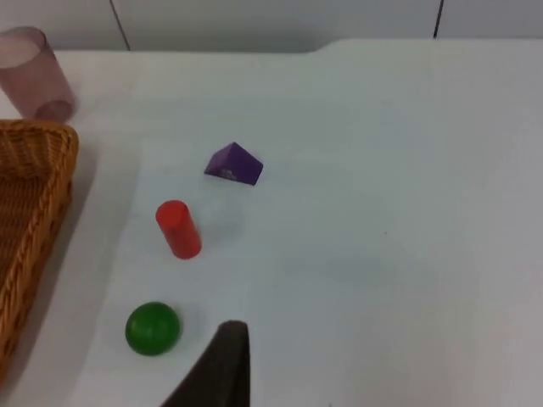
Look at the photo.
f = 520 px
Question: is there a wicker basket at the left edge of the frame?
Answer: Yes, there is.

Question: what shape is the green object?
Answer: It's round, like a ball.

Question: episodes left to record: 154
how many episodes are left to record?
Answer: There are 154 episodes left to record.

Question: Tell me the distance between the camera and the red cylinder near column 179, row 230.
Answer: 45.2 centimetres

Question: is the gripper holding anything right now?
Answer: No, it isn't holding or touching any object in view.

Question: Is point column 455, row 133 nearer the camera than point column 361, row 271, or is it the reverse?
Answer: point column 361, row 271

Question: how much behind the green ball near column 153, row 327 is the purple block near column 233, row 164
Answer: 10.2 centimetres

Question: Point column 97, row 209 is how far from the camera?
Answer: 53.8 centimetres

